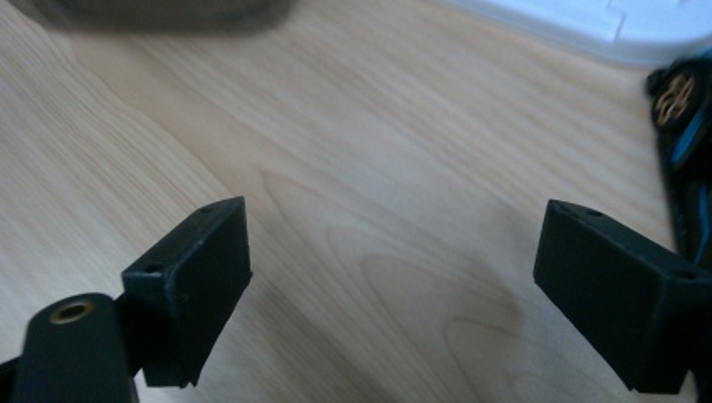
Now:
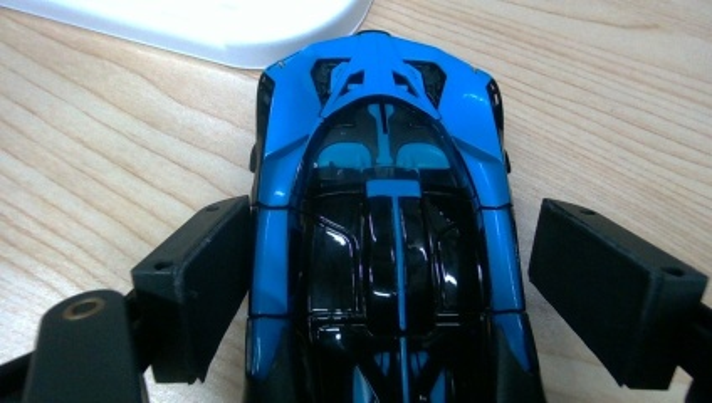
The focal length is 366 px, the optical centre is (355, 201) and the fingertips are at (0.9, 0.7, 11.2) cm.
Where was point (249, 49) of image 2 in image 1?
[639, 44]
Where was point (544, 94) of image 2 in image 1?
out of view
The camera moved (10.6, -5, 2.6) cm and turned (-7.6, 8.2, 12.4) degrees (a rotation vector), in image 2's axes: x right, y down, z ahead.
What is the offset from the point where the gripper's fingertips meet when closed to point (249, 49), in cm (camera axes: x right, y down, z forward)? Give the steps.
Same point in image 1: (639, 44)
Lens distortion: small
Corrected for the turn = (639, 44) rotated by (7.6, -8.2, -12.4) degrees = (538, -52)
Parallax in x = 538 - 249 = 289 px
Pixels from centre = 538 - 355 = 183 px
Depth = (focal length * move right - pixels from centre * move ahead) / parallax = (366 * 10.6 - 183 * 2.6) / 289 = (3879.6 - 475.8) / 289 = 3403.8 / 289 = 11.8 cm
Right of the camera = (x - centre x) * depth / focal length = (249 - 355) * 11.8 / 366 = -3.4 cm
Down from the camera = (y - centre y) * depth / focal length = (49 - 201) * 11.8 / 366 = -4.9 cm
Offset = (right, down, depth) - fingertips = (-3.4, -4.9, 11.8) - (0.9, 0.7, 11.2) = (-4.3, -5.6, 0.6) cm
Between the fingers? no
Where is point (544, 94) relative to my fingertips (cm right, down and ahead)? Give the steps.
Same point in image 1: out of view, so can't triangulate
Depth: about 13.0 cm
Right of the camera = (x - centre x) * depth / focal length = (544 - 355) * 13.0 / 366 = 6.7 cm
Down from the camera = (y - centre y) * depth / focal length = (94 - 201) * 13.0 / 366 = -3.8 cm
Offset = (right, down, depth) - fingertips = (6.7, -3.8, 13.0) - (0.9, 0.7, 11.2) = (5.8, -4.5, 1.8) cm
Between the fingers? no
